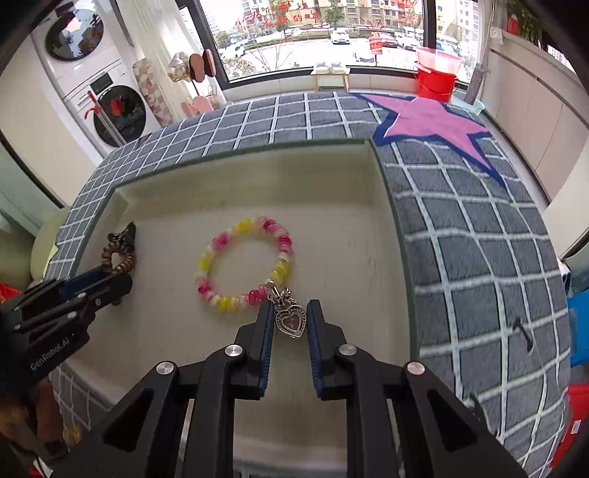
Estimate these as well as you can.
Which one is more in the foreground, pixel x=237, y=184 or pixel x=255, y=88?
pixel x=237, y=184
Check whether pixel x=178, y=126 lies at a greater depth than pixel x=285, y=279.
yes
Pixel x=180, y=75 — depth?
around 116.9 centimeters
